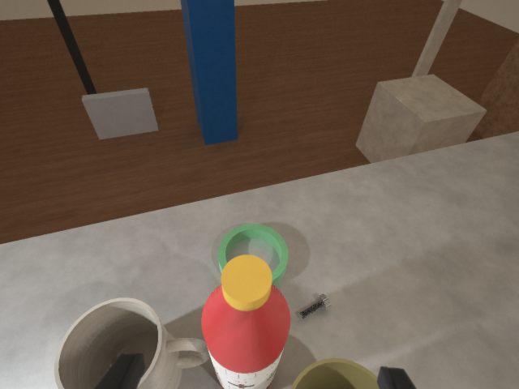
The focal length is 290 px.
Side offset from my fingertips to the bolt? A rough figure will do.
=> right: 7 cm
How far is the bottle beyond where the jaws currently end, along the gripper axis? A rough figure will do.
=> 7 cm
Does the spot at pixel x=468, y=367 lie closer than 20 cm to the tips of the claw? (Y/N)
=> N
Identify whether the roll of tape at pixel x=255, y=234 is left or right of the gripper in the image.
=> left
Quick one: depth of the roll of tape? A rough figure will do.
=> 43 cm
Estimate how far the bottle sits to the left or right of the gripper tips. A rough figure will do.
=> left: 1 cm
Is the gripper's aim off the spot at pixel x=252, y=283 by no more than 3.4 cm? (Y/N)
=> Y
